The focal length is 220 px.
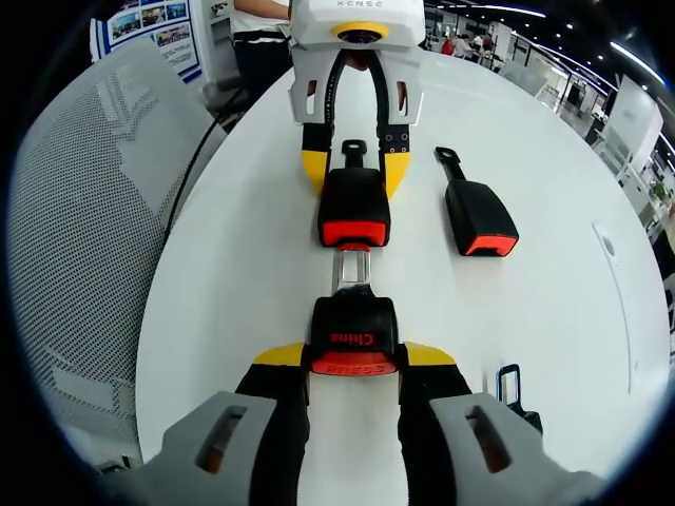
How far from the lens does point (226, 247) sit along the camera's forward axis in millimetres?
174

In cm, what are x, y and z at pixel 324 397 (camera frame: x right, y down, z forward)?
(-1.3, 9.0, 11.4)

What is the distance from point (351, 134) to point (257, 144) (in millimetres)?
127

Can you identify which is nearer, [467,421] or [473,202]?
[467,421]

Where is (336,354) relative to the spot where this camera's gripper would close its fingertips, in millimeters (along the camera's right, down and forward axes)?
(-9, -7, -17)

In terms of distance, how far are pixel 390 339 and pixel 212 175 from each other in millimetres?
264

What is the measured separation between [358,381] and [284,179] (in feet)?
0.642

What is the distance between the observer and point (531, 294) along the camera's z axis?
0.145m

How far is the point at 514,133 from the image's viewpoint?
1.005ft

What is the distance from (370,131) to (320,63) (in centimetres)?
16.0

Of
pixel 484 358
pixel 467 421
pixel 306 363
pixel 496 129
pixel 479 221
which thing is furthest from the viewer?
pixel 496 129

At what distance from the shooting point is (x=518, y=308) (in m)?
0.140

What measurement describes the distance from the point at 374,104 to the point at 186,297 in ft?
1.270

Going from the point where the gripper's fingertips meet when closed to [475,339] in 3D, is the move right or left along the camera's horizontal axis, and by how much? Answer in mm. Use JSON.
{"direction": "right", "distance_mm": 88}

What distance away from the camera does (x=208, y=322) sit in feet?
0.454

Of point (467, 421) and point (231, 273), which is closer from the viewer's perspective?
point (467, 421)

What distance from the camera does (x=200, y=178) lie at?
0.230 metres

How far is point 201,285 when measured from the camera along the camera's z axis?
6.07 inches

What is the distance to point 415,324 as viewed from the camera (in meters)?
0.140

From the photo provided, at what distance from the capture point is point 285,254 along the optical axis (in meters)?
0.170

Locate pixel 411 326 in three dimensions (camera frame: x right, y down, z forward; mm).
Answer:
(44, 51, 139)

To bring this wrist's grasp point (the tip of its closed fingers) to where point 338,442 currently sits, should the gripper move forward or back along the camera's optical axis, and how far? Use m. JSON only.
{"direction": "back", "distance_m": 0.028}

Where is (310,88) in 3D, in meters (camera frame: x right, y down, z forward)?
(-0.026, -0.120, 0.132)

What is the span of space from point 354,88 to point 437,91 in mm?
195

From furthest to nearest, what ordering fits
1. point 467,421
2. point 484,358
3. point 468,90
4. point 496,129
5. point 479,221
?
point 468,90 > point 496,129 > point 479,221 > point 484,358 > point 467,421

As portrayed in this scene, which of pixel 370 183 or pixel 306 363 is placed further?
pixel 370 183

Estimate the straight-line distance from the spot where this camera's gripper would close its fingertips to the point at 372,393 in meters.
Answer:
0.030
